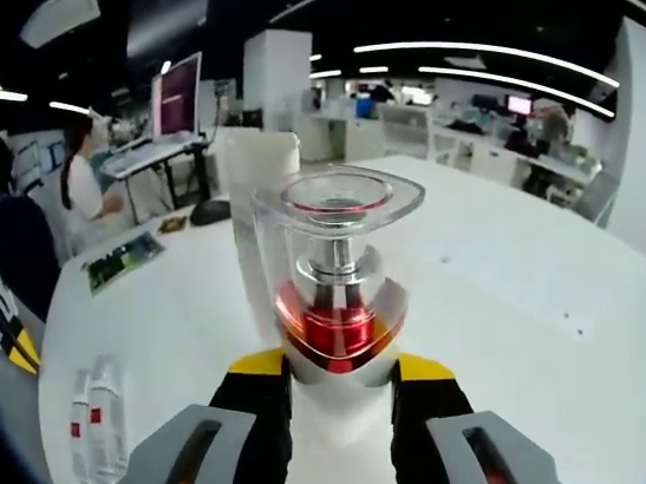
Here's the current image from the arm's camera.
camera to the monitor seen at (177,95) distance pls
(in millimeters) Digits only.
544
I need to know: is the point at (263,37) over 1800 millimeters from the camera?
yes
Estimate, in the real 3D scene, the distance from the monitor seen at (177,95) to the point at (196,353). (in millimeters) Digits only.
696
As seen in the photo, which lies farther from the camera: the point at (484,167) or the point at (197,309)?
point at (484,167)
